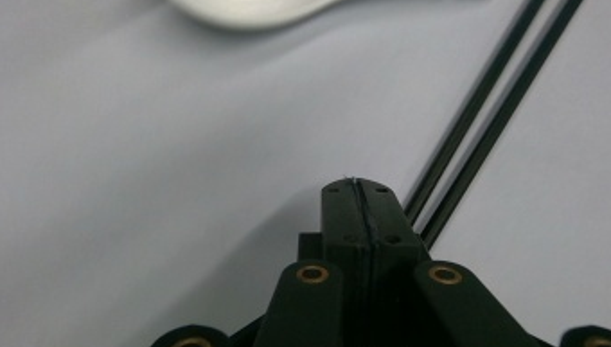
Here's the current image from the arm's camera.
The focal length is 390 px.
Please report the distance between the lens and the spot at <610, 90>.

14.7 cm

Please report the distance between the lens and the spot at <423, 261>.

7.1 cm

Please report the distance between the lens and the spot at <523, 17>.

15.8 cm

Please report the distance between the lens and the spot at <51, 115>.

12.7 cm

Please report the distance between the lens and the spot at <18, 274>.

10.7 cm

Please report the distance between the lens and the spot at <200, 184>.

12.1 cm

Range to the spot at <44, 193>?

11.7 cm

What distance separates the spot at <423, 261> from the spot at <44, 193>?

10.9 cm

